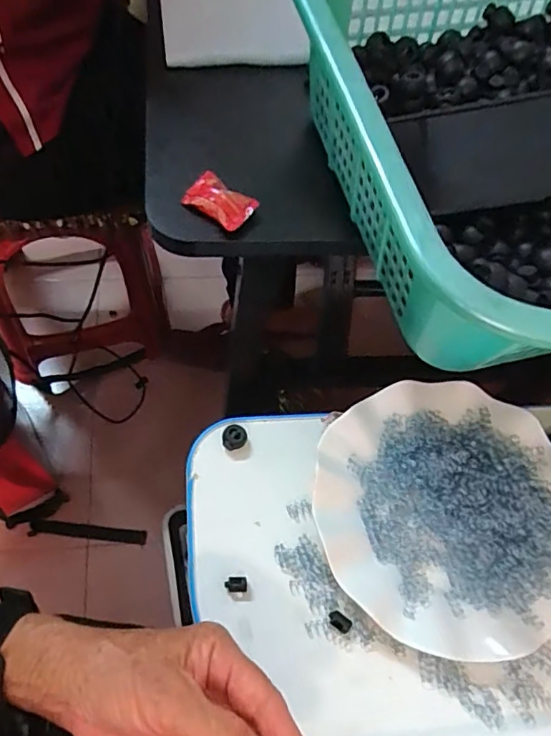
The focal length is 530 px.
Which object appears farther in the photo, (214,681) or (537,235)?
(537,235)

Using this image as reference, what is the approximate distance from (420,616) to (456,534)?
0.060 m

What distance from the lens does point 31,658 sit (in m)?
0.262

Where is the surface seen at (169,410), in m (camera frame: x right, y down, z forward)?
(-0.228, 0.098, 1.095)

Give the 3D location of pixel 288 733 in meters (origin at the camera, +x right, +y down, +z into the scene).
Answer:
(0.005, 0.179, 0.246)

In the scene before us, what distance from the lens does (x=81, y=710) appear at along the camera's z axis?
24.8 cm

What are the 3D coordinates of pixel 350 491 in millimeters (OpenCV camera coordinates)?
(50, 89, 371)

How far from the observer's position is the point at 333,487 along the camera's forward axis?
1.203 ft

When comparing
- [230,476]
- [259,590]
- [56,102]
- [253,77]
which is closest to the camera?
[259,590]

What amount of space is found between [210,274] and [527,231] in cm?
97.6

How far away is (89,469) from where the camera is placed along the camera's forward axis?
1.028 metres

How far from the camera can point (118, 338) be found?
103.0 cm

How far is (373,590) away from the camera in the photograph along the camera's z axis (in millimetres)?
338

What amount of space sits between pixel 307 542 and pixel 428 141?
0.267 m

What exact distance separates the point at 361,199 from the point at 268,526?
0.713 ft

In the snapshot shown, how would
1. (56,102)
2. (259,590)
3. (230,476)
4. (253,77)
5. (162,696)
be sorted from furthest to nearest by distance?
(56,102), (253,77), (230,476), (259,590), (162,696)

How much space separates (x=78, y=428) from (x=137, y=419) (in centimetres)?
12.1

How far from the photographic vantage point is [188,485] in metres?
0.370

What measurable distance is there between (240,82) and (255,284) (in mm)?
690

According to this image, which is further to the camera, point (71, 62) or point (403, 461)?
point (71, 62)

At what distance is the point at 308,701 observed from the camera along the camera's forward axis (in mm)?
313

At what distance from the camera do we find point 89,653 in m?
0.256
